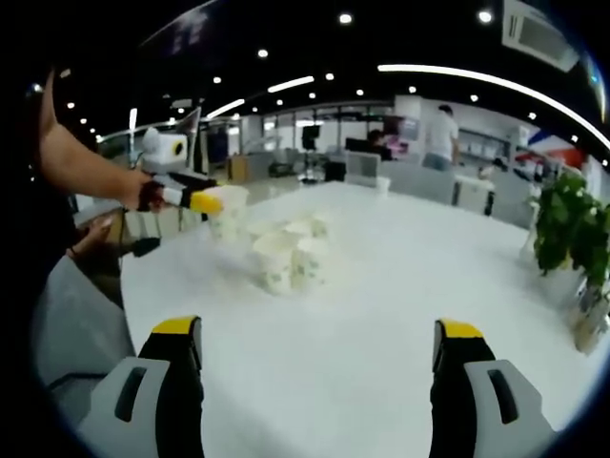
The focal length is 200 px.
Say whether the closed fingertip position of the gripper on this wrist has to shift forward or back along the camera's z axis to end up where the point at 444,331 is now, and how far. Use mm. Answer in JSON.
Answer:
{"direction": "back", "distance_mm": 47}

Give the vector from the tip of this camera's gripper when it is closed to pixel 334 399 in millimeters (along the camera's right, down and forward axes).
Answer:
(11, 129, 38)

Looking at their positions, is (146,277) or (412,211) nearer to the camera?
(146,277)

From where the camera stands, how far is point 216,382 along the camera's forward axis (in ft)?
0.563

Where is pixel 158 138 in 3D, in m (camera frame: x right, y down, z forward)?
(-0.247, -0.148, 0.225)

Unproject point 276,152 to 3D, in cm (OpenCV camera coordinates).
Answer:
(-97.2, -210.3, 499.4)

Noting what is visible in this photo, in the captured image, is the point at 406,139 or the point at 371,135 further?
the point at 406,139

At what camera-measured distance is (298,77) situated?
11.484 ft

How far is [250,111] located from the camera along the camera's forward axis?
498.3 centimetres

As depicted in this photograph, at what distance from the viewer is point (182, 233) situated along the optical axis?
55.4 cm

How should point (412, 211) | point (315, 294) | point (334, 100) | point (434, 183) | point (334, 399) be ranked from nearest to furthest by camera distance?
point (334, 399) < point (315, 294) < point (412, 211) < point (434, 183) < point (334, 100)

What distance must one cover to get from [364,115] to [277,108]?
2500 millimetres

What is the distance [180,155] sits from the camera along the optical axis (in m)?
0.273

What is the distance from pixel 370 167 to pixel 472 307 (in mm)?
2185

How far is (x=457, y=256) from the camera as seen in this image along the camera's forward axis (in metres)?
0.430

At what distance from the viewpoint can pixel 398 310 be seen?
11.44 inches

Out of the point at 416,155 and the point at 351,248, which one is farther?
the point at 416,155

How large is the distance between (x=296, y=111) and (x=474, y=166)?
191.26 inches

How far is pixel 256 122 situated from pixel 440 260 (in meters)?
5.896

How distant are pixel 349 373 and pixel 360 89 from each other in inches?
222.80

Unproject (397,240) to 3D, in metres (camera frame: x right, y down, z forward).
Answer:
(0.229, 0.025, 0.515)

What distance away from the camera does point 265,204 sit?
2.662 feet

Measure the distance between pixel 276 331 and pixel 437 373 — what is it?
23.6 centimetres

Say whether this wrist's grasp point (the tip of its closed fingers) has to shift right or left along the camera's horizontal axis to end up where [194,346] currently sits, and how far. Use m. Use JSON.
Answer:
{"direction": "left", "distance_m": 0.070}

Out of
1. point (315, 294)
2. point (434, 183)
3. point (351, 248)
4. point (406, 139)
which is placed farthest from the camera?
point (406, 139)

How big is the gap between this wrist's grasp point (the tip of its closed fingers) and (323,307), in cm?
19.0

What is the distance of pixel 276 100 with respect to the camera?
4.987m
